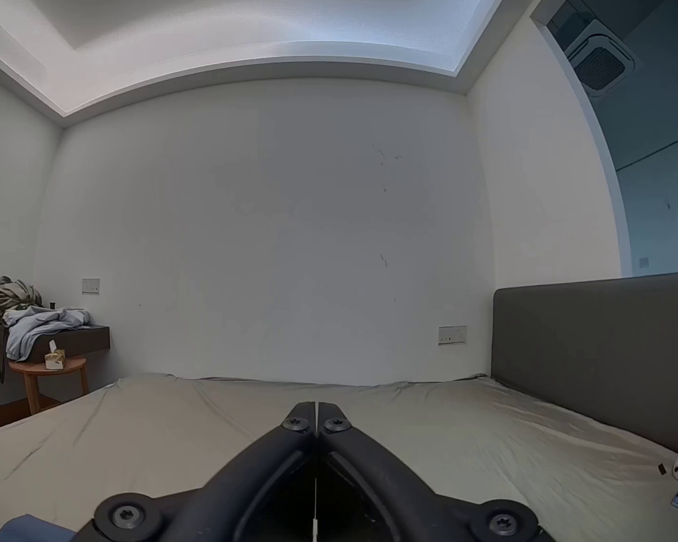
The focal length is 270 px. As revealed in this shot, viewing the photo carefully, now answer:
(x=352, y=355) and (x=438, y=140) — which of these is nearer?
(x=352, y=355)

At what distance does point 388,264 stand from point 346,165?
589 millimetres

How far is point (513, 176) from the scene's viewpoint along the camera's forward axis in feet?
4.102

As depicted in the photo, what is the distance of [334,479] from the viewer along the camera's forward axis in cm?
7.0

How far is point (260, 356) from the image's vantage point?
1321mm

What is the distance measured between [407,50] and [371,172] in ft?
3.435

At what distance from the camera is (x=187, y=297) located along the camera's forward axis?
1321mm

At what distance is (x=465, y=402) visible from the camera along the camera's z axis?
103.8 centimetres

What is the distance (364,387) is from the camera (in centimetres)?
129.8

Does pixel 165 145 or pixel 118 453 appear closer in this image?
pixel 118 453

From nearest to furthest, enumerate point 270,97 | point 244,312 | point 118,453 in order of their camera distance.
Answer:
1. point 118,453
2. point 244,312
3. point 270,97

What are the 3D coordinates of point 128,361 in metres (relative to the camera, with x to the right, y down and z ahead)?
(-1.233, 0.524, 1.245)

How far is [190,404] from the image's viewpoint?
3.033ft

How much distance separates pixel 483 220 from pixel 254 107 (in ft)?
5.065

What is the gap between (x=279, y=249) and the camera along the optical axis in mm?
1386

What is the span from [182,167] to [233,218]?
1.629 feet

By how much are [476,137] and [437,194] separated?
22.31 inches

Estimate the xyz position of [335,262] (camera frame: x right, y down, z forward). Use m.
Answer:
(-0.018, -0.046, 1.399)

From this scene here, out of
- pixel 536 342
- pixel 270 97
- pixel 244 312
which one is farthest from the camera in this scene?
pixel 270 97

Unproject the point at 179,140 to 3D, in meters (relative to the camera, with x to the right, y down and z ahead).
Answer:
(-0.982, -0.838, 1.415)

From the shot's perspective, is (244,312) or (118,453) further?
(244,312)

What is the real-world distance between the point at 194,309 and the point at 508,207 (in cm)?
179.2

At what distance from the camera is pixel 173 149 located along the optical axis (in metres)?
1.405
